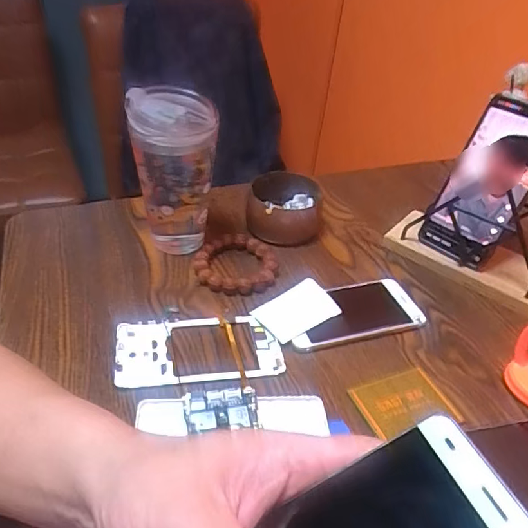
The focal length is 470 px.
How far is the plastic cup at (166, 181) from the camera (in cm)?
48.6
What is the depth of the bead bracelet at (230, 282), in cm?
49.1
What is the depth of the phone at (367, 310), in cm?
44.9
